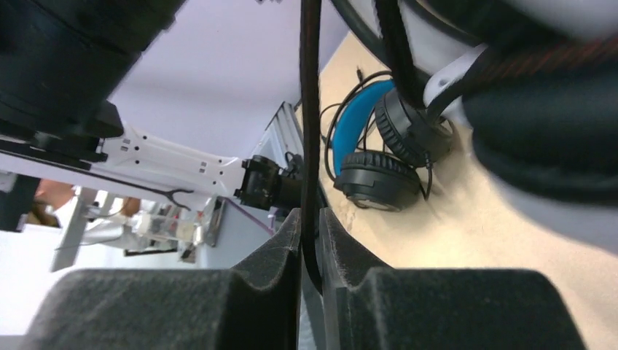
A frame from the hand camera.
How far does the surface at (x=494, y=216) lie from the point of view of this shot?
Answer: 329 mm
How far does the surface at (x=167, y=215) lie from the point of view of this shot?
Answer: 1120 mm
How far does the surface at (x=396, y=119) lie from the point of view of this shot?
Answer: 344 mm
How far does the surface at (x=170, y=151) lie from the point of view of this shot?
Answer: 448 mm
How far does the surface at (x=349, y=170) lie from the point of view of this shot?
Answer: 380 mm
